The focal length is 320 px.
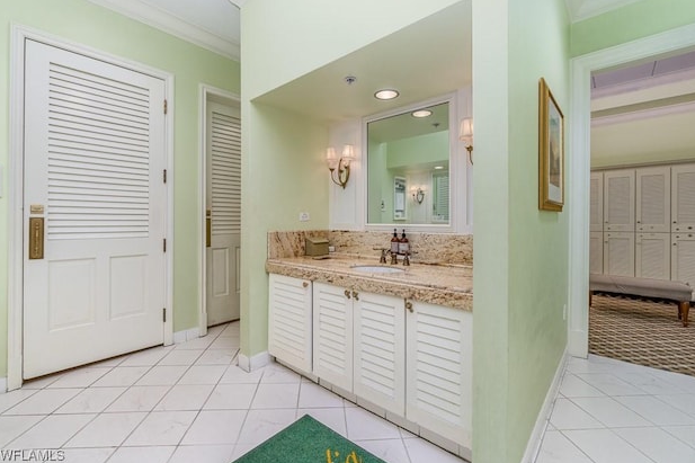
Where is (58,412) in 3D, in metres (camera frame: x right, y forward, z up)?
(-1.69, 1.85, -1.06)

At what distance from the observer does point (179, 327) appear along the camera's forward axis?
9.53 feet

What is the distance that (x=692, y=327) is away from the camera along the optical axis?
11.0ft

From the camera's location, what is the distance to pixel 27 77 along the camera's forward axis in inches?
82.5

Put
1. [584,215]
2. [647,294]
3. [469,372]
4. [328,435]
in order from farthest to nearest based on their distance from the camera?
[647,294] → [584,215] → [328,435] → [469,372]

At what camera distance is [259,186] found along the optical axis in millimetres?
2400

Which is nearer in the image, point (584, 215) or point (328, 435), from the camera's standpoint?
point (328, 435)

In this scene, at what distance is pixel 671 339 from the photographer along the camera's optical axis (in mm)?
2997

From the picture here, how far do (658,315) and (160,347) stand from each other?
5.38m

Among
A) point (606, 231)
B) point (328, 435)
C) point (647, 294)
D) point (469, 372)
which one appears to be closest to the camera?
point (469, 372)

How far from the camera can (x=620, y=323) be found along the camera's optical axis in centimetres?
347

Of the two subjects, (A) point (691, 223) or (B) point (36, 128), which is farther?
(A) point (691, 223)

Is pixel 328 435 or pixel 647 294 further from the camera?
pixel 647 294

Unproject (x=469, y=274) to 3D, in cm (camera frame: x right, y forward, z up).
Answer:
(71, 185, -25)

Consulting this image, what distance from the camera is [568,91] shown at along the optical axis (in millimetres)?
2506

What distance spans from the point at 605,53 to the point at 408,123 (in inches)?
62.1

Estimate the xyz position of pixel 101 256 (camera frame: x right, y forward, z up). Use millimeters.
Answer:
(-1916, 2462, -192)

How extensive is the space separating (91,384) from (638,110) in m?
6.75

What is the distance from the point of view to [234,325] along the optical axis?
341 cm

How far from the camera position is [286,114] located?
8.49 feet

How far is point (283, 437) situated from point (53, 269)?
2.02m

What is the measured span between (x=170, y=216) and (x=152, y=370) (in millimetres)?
1249

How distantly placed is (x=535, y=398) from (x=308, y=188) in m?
2.13
